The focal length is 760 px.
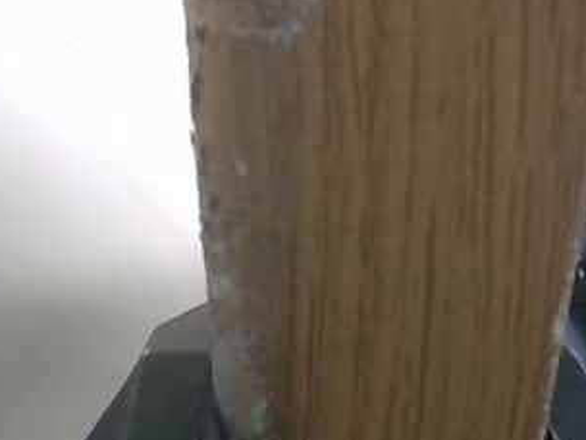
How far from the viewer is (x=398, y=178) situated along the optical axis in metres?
0.053

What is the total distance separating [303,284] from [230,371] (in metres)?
0.010

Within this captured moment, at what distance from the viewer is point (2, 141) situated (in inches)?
7.18

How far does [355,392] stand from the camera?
0.189 feet

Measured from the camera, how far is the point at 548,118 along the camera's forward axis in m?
0.054

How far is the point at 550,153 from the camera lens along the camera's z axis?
55 millimetres

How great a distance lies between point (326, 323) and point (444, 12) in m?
0.023

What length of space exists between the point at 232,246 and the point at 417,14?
0.020 metres

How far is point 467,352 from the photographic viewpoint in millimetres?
57

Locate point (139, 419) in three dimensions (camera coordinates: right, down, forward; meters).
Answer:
(-0.013, 0.017, 0.063)

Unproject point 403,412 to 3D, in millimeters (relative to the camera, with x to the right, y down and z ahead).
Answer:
(8, 15, 58)

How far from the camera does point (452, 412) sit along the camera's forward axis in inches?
2.32

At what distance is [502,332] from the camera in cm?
5.7

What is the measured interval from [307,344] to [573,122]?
0.080 feet

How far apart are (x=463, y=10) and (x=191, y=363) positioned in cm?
3.9

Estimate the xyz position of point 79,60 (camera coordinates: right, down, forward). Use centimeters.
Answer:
(-6.2, -4.6, 22.0)

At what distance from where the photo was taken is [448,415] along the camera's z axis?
0.193ft

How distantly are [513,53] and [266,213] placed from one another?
2.0 cm
